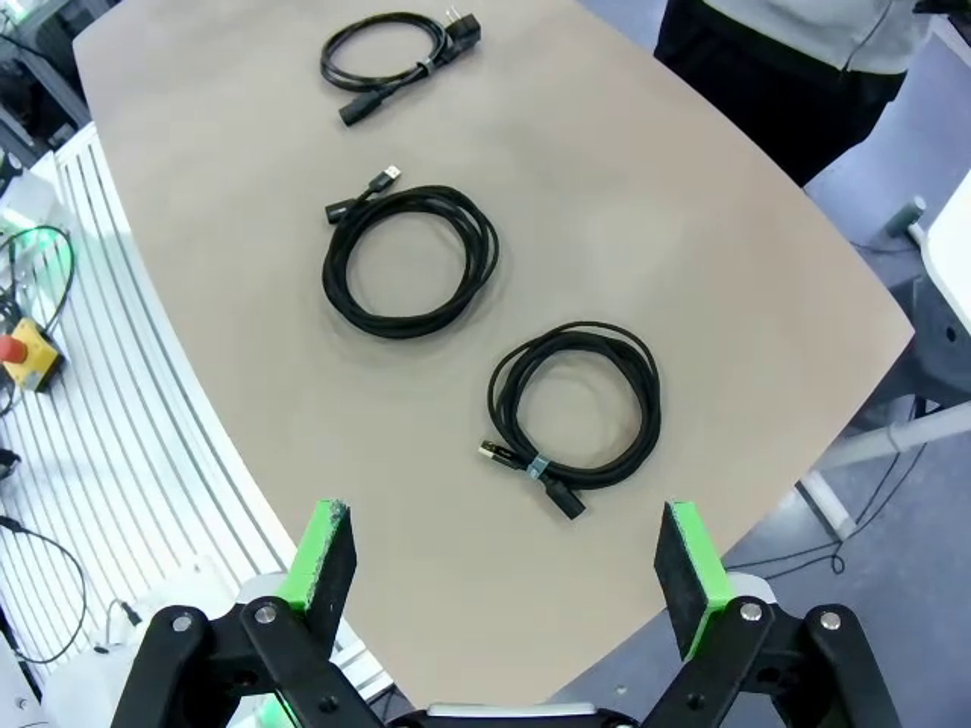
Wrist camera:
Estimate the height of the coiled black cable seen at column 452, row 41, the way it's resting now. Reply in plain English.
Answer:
In this pose, the height of the coiled black cable seen at column 452, row 41 is 3.2 centimetres.
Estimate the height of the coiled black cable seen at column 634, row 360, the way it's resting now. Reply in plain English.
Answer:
The coiled black cable seen at column 634, row 360 stands 2.0 centimetres high.
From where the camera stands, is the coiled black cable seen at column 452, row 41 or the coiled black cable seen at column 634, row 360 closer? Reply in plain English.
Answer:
In this photo, of the coiled black cable seen at column 452, row 41 and the coiled black cable seen at column 634, row 360, the one closer to the camera is the coiled black cable seen at column 634, row 360.
